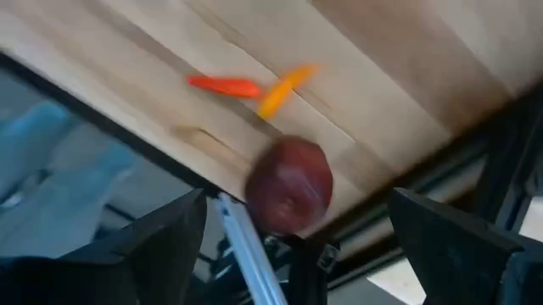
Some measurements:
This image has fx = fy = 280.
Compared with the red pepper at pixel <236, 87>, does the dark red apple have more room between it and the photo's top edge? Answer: Yes
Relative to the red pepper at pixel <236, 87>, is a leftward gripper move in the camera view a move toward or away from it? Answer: Toward
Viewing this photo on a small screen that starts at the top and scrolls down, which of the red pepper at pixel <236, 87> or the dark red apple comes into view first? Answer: The red pepper
